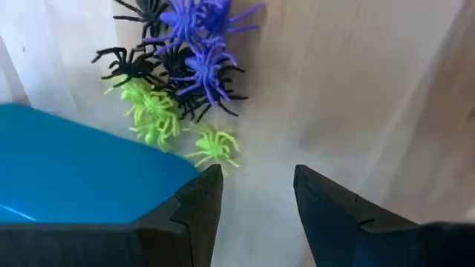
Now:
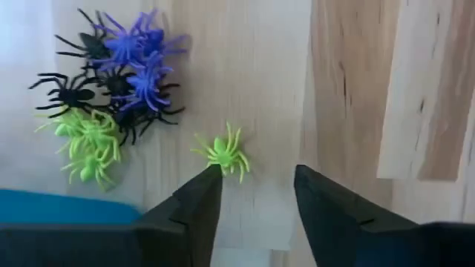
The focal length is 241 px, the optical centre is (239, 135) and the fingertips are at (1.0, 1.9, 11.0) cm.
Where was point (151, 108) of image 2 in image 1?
[209, 97]
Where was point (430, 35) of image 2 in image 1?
out of view
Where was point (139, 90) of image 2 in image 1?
[198, 76]
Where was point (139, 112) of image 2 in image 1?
[198, 94]
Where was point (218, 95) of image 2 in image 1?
[290, 88]
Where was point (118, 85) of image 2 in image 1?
[176, 65]
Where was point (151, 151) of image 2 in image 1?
[209, 130]
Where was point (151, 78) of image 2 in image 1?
[211, 66]
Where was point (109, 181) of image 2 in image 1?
[169, 147]
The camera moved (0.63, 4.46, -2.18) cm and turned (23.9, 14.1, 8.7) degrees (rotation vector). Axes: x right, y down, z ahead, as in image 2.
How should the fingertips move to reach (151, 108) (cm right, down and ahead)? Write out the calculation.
Match in image 1: (209, 97)
Lens distortion: small
Corrected for the turn = (209, 97) rotated by (-23.9, -14.1, -8.7) degrees = (145, 211)
Parallax in y = 211 - 108 = 103 px
Pixels from centre = 211 - 135 = 76 px
Depth = (focal length * move down - pixels from centre * move ahead) / parallax = (241 * 4.46 - 76 * (-2.18)) / 103 = (1074.86 - (-165.68)) / 103 = 1240.54 / 103 = 12.0 cm
Right of the camera = (x - centre x) * depth / focal length = (151 - 239) * 12.0 / 241 = -4.4 cm
Down from the camera = (y - centre y) * depth / focal length = (108 - 135) * 12.0 / 241 = -1.3 cm
Offset = (right, down, depth) - fingertips = (-4.4, -1.3, 12.0) - (1.0, 1.9, 11.0) = (-5.4, -3.2, 1.0) cm
Between the fingers? no
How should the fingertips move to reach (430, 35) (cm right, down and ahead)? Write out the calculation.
Match in image 1: out of view, so can't triangulate
Estimated depth ≈ 12.1 cm
Right of the camera = (x - centre x) * depth / focal length = (430 - 239) * 12.1 / 241 = 9.6 cm
Down from the camera = (y - centre y) * depth / focal length = (35 - 135) * 12.1 / 241 = -5.0 cm
Offset = (right, down, depth) - fingertips = (9.6, -5.0, 12.1) - (1.0, 1.9, 11.0) = (8.6, -6.9, 1.1) cm
Between the fingers? no
